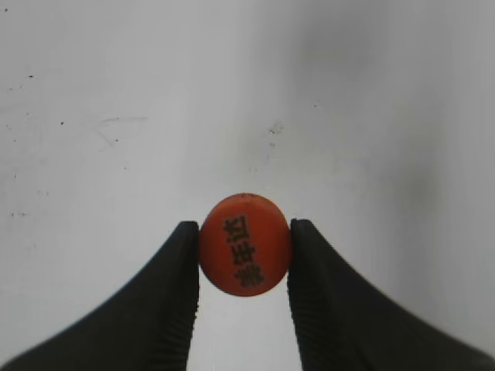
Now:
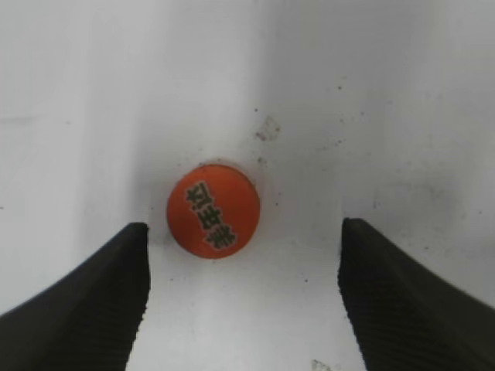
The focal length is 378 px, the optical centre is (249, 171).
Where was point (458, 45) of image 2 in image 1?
[381, 92]
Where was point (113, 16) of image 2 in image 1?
[196, 74]
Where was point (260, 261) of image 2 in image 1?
hidden
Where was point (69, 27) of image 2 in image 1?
[171, 80]
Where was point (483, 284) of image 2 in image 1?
[400, 224]
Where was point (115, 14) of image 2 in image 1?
[198, 73]
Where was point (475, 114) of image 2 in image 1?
[392, 129]
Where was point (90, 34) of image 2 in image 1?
[183, 84]
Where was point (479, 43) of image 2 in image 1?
[393, 91]
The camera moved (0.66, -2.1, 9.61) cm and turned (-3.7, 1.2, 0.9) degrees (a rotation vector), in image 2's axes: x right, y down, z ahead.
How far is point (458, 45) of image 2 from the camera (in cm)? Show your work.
In image 1: (381, 92)
Lens distortion: small
Corrected for the turn = (381, 92) rotated by (3.7, -1.2, -0.9) degrees = (373, 65)
Disparity in x = 373 - 458 = -85 px
Pixels from centre = 373 - 249 = 124 px
Depth = (focal length * move right - pixels from centre * move ahead) / disparity = (378 * 0.66 - 124 * 9.61) / (-85) = (249.48 - 1191.64) / (-85) = -942.16 / (-85) = 11.1 cm
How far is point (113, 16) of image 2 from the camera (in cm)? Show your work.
In image 1: (196, 74)
Lens distortion: small
Corrected for the turn = (196, 74) rotated by (3.7, -1.2, -0.9) degrees = (185, 48)
Disparity in x = 185 - 113 = 72 px
Pixels from centre = 185 - 249 = -64 px
Depth = (focal length * move right - pixels from centre * move ahead) / disparity = (378 * 0.66 - (-64) * 9.61) / 72 = (249.48 - (-615.04)) / 72 = 864.52 / 72 = 12.0 cm
